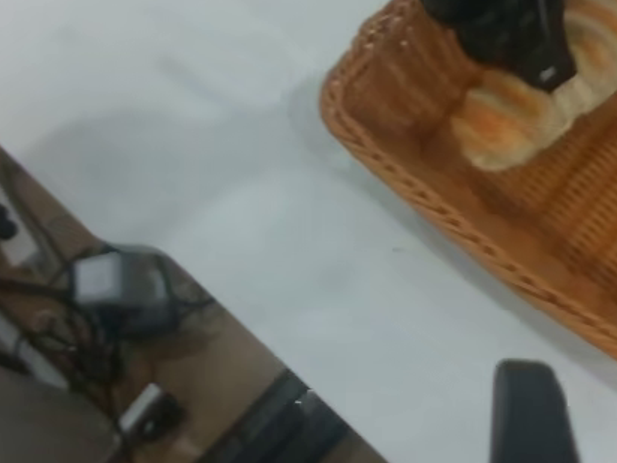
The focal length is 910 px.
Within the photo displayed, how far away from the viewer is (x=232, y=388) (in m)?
1.727

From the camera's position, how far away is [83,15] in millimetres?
774

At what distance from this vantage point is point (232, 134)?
0.687 m

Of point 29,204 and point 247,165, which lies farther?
point 29,204

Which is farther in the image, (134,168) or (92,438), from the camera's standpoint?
(92,438)

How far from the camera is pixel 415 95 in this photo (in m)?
0.607

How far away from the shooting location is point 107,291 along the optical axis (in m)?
1.795

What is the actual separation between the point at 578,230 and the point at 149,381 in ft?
4.431

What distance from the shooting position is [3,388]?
1366 millimetres

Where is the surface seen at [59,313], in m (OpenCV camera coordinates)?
(-0.511, 0.169, 1.932)

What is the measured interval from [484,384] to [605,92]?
0.633ft

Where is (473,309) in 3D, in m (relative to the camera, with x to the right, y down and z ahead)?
(0.106, 0.050, 0.583)

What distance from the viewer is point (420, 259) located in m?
0.605

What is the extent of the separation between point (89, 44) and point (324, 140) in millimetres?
233

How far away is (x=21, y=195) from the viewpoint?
2094 mm

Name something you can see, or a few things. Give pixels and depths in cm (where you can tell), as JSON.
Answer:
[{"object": "bread", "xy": [511, 122], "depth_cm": 51.3}, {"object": "basket", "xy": [616, 310]}]

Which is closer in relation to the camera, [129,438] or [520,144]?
[520,144]

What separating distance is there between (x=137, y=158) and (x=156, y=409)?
1095 mm
